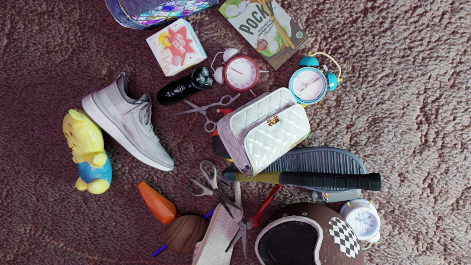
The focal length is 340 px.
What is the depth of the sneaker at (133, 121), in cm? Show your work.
Opposite edges: (91, 93), (174, 168)
True span parallel to the image plane ≈ 26.6 cm
Span in the image = √((174 - 91)² + (168 - 93)²) = 112 px
Distance = focal length · true span / span in the image = 340 · 26.6 / 112 = 80.8 cm
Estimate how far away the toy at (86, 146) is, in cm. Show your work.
Opposite edges: (78, 108), (97, 194)
True span parallel to the image plane ≈ 21.2 cm
Span in the image = √((97 - 78)² + (194 - 108)²) = 88 px
Distance = focal length · true span / span in the image = 340 · 21.2 / 88 = 81.9 cm
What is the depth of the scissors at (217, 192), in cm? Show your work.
Opposite edges: (199, 164), (233, 218)
True span parallel to the image plane ≈ 15.2 cm
Span in the image = √((233 - 199)² + (218 - 164)²) = 64 px
Distance = focal length · true span / span in the image = 340 · 15.2 / 64 = 80.8 cm
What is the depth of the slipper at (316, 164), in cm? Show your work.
Opposite edges: (266, 167), (365, 173)
True span parallel to the image plane ≈ 23.0 cm
Span in the image = √((365 - 266)² + (173 - 167)²) = 99 px
Distance = focal length · true span / span in the image = 340 · 23.0 / 99 = 79.0 cm
